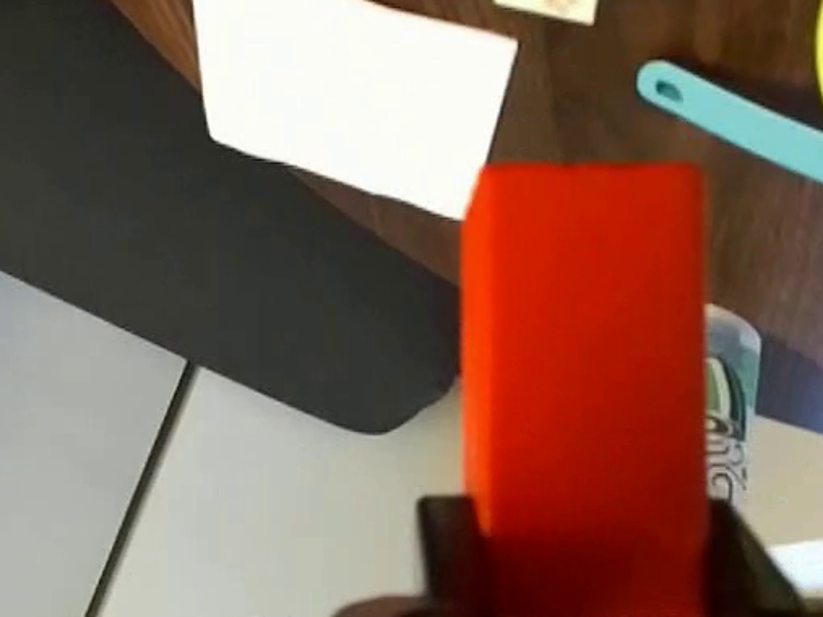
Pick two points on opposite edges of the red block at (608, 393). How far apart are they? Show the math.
True size ≈ 3.1 cm
Edge pixels: (463, 395), (701, 392)
Size in pixels = √((701 - 463)² + (395 - 392)²) = 238 px
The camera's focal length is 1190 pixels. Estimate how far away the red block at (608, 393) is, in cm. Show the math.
Distance from the camera = focal length × true size / size in pixels = 1190 × 3.1 / 238 = 15.5 cm
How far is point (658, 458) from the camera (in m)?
0.153
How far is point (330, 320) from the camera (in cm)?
147.3
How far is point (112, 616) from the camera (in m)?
1.647
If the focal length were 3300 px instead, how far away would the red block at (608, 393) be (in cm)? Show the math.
Distance from the camera = focal length × true size / size in pixels = 3300 × 3.1 / 238 = 43.0 cm
